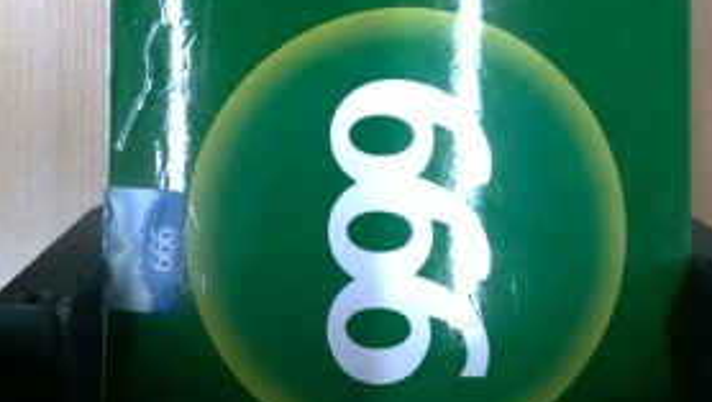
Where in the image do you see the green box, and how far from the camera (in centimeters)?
(403, 270), 7.4 cm
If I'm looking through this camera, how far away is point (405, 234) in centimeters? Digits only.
7.4
